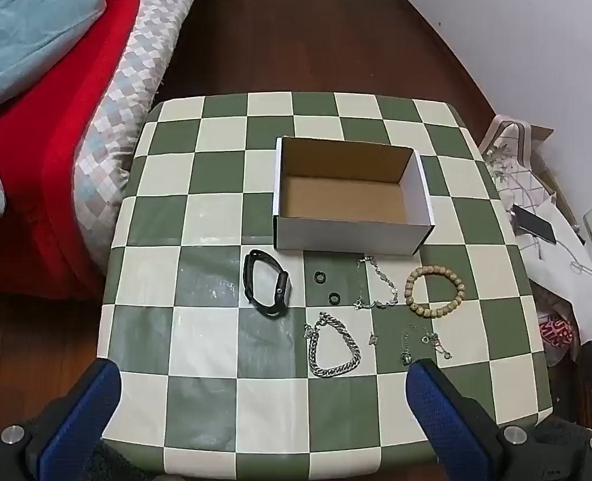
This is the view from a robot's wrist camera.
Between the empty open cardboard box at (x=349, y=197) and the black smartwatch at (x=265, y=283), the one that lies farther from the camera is the empty open cardboard box.
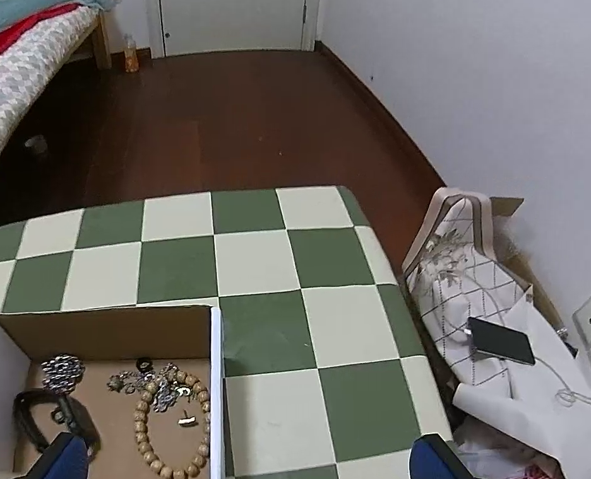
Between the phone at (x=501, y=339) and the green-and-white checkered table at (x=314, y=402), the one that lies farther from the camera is the phone.
